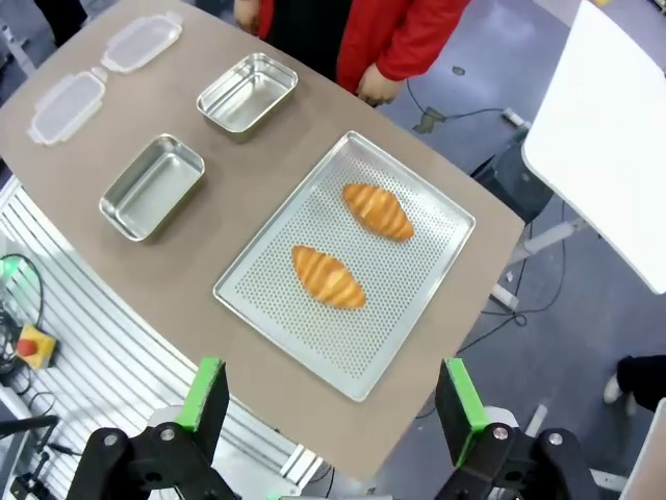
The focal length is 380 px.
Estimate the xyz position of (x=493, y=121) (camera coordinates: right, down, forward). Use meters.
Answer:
(0.888, -0.758, 1.892)

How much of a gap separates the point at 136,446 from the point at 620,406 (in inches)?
90.93

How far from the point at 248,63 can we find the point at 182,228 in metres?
0.360

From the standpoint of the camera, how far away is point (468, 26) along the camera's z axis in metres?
2.104

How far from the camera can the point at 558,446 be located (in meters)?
0.080

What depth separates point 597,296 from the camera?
1.681m

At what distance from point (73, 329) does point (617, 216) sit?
1328 millimetres

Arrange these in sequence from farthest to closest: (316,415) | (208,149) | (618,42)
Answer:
(618,42) > (208,149) > (316,415)

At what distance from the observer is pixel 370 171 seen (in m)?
0.702

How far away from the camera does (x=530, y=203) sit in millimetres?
1273

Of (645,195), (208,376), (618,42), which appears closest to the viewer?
(208,376)

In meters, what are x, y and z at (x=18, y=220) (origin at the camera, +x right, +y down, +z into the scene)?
(-0.797, -0.094, 0.713)

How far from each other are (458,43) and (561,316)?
172.2cm

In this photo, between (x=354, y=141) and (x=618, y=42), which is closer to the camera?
(x=354, y=141)

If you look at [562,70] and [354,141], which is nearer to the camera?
[354,141]

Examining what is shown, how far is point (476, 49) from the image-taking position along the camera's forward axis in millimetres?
2044

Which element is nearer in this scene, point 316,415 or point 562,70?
point 316,415

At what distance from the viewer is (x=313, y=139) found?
705mm

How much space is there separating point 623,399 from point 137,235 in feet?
7.590

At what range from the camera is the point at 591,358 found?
5.201 feet

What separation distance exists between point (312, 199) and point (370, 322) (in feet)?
0.784

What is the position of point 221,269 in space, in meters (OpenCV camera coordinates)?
(-0.191, 0.020, 0.621)

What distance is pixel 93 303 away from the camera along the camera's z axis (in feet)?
2.293
